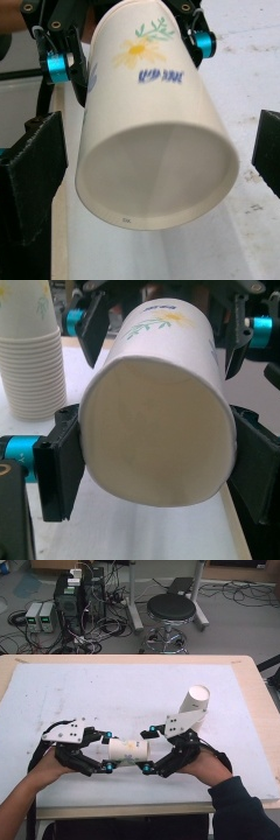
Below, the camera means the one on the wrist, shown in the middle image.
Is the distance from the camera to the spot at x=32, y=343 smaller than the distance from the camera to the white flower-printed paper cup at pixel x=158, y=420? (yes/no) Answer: No.
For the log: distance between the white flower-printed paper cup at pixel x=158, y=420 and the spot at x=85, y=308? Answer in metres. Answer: 0.109 m.
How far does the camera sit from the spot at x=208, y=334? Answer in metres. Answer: 0.109 m.
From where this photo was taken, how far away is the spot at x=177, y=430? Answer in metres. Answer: 0.085 m.
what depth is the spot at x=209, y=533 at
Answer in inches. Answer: 8.0 in.
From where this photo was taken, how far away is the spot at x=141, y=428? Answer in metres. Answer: 0.086 m.
